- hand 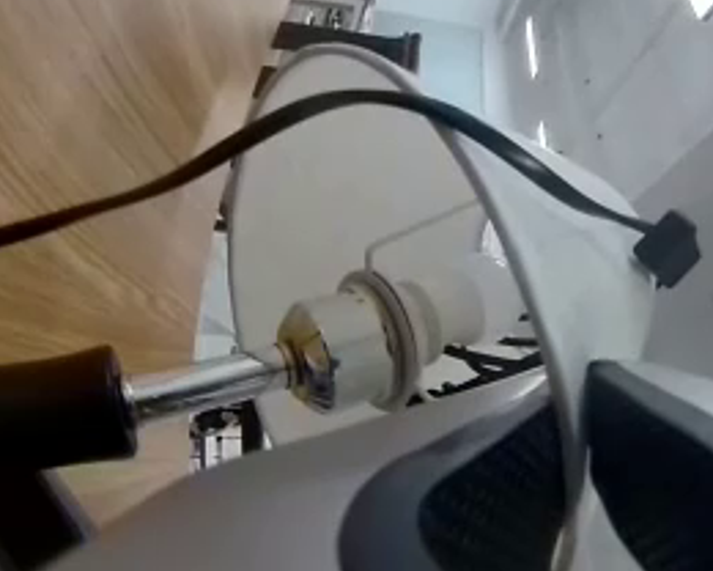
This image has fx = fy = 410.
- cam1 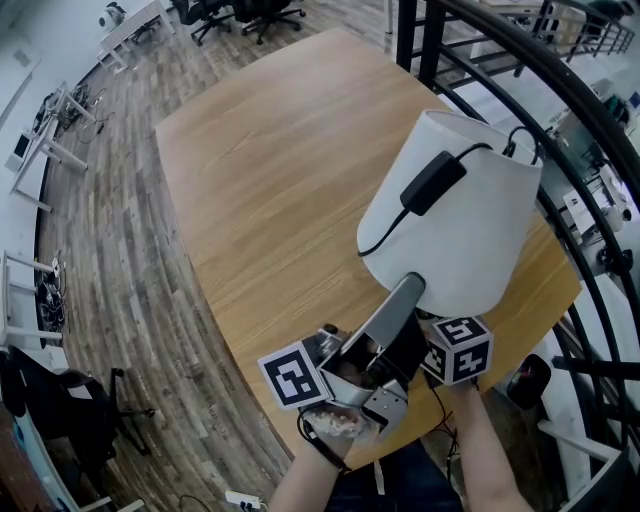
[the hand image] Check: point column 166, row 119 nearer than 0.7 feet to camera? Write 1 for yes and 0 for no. 0
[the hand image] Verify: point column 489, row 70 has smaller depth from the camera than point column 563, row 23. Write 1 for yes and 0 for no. 0
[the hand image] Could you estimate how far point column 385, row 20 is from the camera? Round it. 20 feet
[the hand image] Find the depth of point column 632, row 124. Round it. 12 feet
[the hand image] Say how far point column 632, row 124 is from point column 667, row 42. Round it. 3 feet
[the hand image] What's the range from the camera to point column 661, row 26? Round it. 9 feet
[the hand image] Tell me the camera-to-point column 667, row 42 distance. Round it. 9 feet
